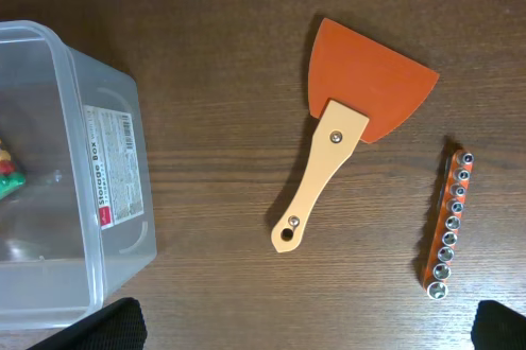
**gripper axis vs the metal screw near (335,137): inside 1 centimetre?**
no

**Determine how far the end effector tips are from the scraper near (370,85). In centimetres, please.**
~21.4 centimetres

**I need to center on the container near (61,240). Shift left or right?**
left

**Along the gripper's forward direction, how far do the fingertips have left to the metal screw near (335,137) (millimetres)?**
~195 millimetres

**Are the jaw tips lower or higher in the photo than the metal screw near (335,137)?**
lower

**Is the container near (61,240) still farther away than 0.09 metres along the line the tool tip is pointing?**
yes

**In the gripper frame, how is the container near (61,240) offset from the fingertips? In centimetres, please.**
left: 22.9 centimetres, down: 10.4 centimetres, forward: 19.7 centimetres

